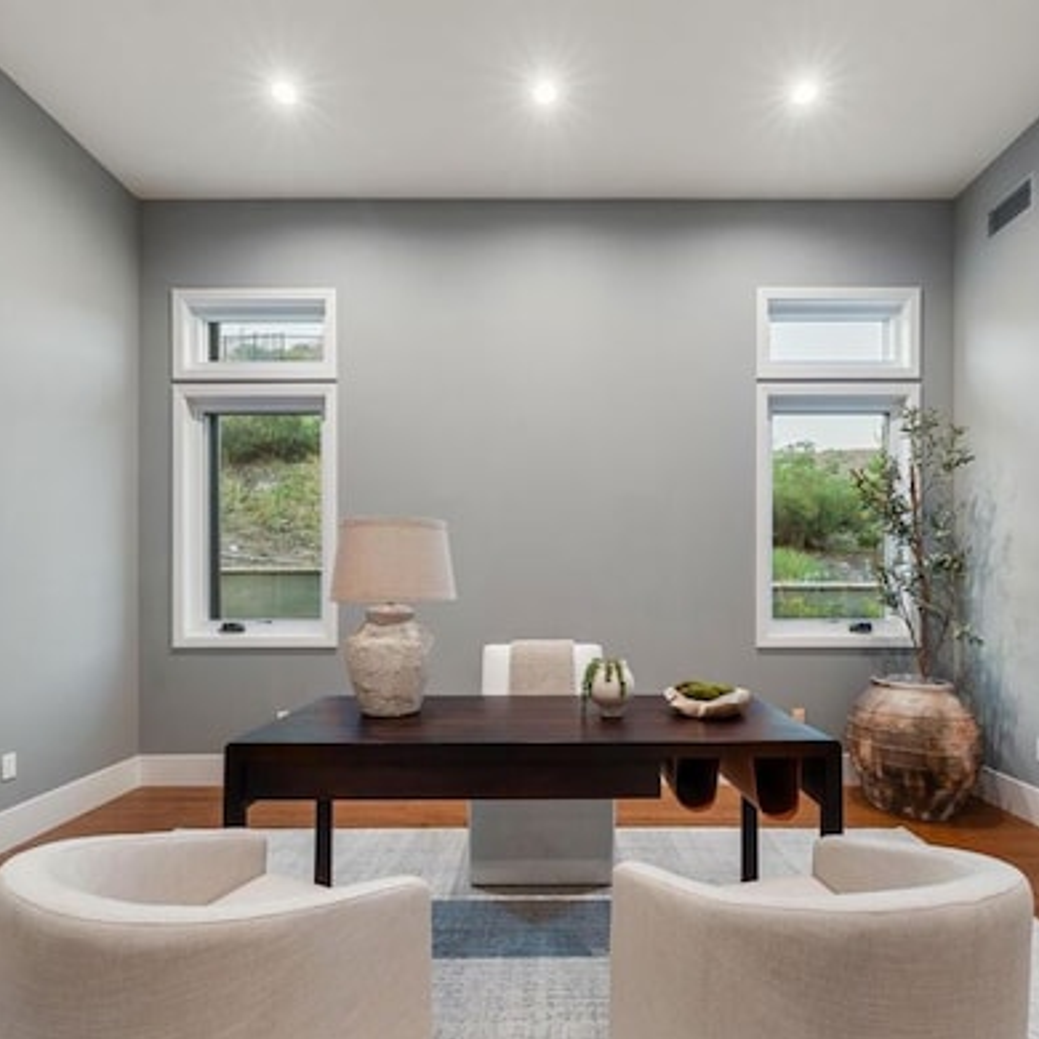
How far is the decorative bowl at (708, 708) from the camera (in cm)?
222.9
